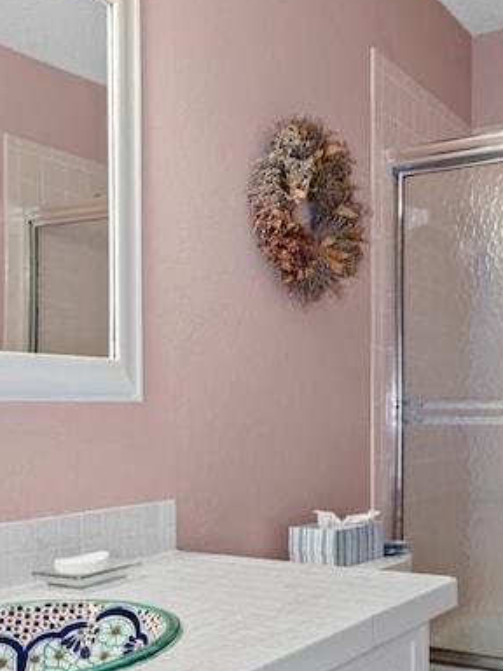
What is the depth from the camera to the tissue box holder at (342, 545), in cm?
199.5
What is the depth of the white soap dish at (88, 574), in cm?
135.5
